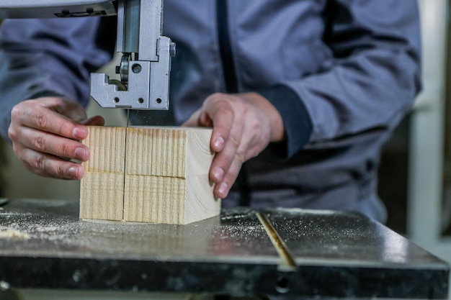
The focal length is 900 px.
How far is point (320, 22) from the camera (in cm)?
108.7
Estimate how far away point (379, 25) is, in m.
1.059
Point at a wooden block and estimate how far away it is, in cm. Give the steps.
Location: (155, 175)
Edges: (86, 175), (207, 175)
Apparent size = 207 - 86 = 121 px
True size ~ 11.0 cm
Distance from the camera = focal length * true size / apparent size = 900 * 11.0 / 121 = 81.8 cm
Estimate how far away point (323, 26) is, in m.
1.090
